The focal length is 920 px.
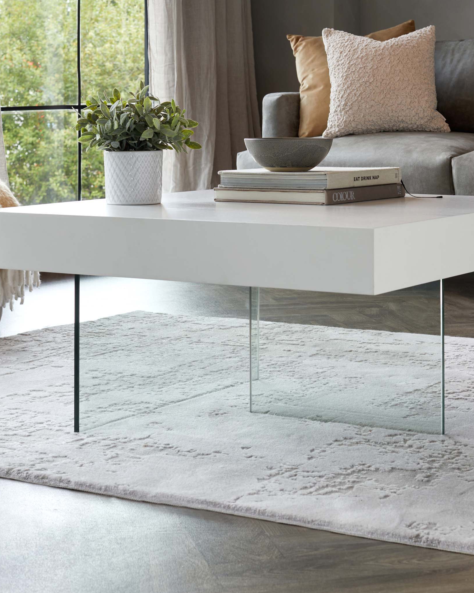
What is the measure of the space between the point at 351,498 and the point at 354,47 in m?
2.73

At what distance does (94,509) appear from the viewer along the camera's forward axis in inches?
57.4

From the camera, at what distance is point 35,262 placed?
1.68 m

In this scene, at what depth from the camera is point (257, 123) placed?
506cm

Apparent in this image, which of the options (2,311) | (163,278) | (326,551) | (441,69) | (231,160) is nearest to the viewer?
(326,551)

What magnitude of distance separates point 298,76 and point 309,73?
0.33 feet

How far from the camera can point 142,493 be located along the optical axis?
1507 mm

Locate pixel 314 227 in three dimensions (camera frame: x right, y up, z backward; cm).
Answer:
(12, 10, -138)

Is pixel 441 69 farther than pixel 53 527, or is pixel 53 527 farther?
pixel 441 69

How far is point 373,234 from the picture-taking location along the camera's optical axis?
1316mm

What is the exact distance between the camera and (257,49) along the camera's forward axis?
17.3 ft

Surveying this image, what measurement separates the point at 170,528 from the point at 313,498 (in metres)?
0.24

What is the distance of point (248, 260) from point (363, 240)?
8.1 inches

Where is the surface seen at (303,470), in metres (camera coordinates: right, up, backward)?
(0.12, -0.31, -1.62)

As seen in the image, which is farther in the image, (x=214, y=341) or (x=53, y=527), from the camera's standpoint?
(x=214, y=341)

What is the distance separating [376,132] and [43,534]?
2.78 metres

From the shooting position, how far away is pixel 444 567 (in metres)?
1.25

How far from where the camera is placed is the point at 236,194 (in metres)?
1.83

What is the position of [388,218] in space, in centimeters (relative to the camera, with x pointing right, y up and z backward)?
(24, 12, -147)

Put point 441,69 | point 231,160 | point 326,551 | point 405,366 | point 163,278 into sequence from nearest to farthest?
point 326,551
point 163,278
point 405,366
point 441,69
point 231,160

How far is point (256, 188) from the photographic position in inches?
70.9

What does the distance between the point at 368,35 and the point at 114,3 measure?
1.46 metres

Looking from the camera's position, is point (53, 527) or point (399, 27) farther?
point (399, 27)
